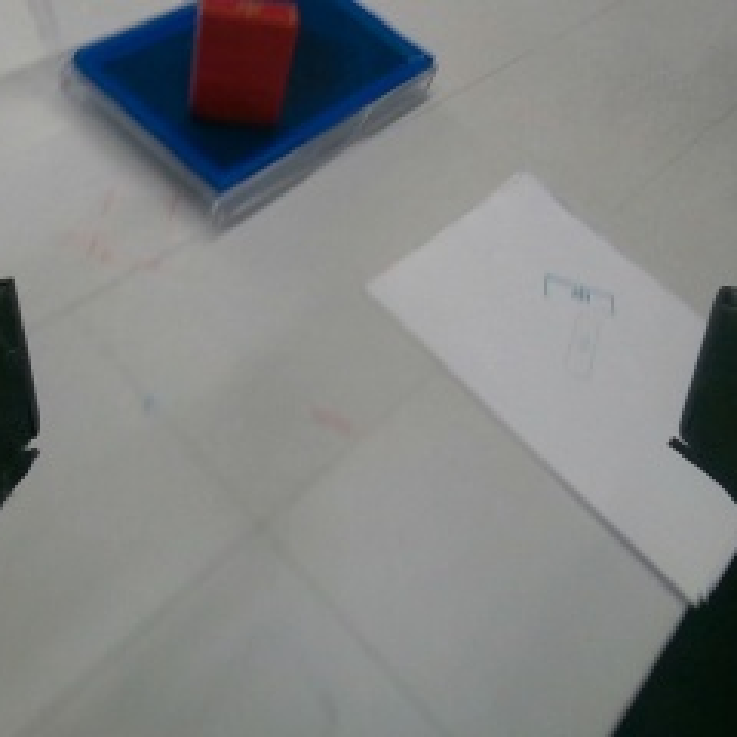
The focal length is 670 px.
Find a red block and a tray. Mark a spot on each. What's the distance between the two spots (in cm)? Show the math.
Red block: at (244, 56), depth ≈ 23.2 cm
Tray: at (124, 93), depth ≈ 24.4 cm
Offset across the image ≈ 4.6 cm
Depth offset = 24.4 − 23.2 = 1.2 cm
Total distance = √(offset across the image² + depth offset²) = √(4.6² + 1.2²) = 4.8 cm
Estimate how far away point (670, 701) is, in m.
0.189
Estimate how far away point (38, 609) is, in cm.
16.6
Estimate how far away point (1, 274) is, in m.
0.212
